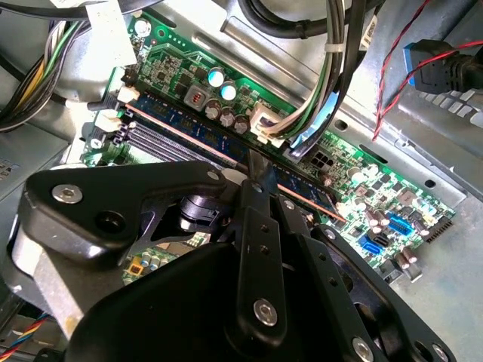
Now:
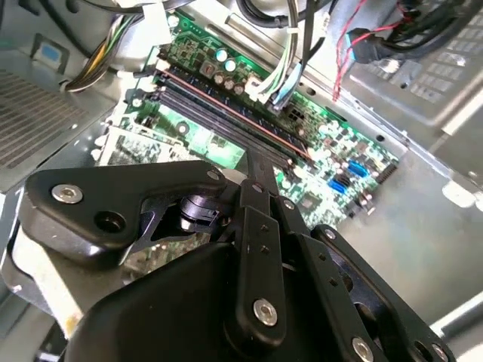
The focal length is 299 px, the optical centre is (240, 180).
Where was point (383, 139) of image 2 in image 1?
[433, 185]
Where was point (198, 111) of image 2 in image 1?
[183, 154]
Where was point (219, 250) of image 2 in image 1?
on the gripper
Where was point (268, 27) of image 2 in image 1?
[284, 37]
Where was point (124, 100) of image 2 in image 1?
[81, 138]
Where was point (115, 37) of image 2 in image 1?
[56, 51]
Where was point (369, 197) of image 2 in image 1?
[413, 260]
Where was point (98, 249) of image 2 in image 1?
on the gripper
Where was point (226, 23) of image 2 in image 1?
[223, 30]
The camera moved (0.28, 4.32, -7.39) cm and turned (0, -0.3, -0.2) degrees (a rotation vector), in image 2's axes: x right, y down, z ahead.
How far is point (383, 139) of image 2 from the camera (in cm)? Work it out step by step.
Match in image 1: (433, 185)
Lens distortion: small
With the camera's turn undone = (433, 185) rotated by (0, 0.3, 0.2) degrees = (435, 186)
Parallax in x = 435 - 383 = 52 px
Pixels from centre = 435 - 240 = 195 px
Depth = (focal length * move right - pixels from centre * move ahead) / parallax = (299 * 0.28 - 195 * (-7.39)) / 52 = (83.72 - (-1441.05)) / 52 = 1524.77 / 52 = 29.3 cm
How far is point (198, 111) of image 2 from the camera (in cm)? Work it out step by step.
Match in image 1: (183, 154)
Lens distortion: small
With the camera's turn undone = (183, 154) rotated by (0, 0.3, 0.2) degrees = (185, 154)
Parallax in y = 154 - 111 = 43 px
Pixels from centre = 154 - 180 = -26 px
Depth = (focal length * move down - pixels from centre * move ahead) / parallax = (299 * 4.32 - (-26) * (-7.39)) / 43 = (1291.68 - 192.14) / 43 = 1099.54 / 43 = 25.6 cm
